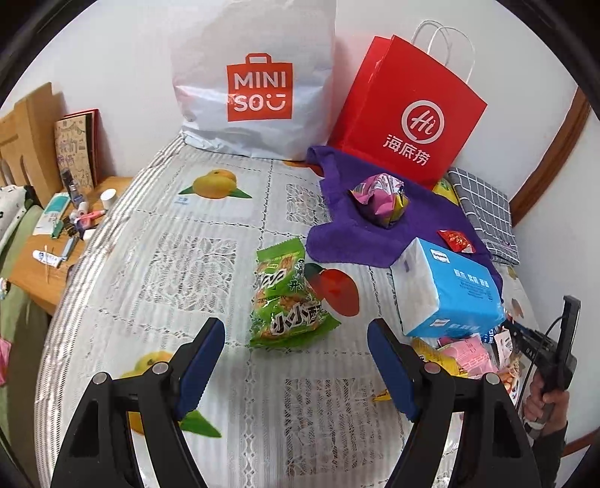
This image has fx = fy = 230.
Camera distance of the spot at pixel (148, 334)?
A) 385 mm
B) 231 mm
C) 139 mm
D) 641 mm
C)
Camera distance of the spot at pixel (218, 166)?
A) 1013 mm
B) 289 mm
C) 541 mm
B)
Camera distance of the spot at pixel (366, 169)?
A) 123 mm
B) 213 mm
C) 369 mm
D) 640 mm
C)
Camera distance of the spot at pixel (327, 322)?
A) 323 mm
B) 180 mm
B)
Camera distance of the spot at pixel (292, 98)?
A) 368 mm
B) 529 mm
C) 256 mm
C)
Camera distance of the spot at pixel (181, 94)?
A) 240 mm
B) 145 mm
A)
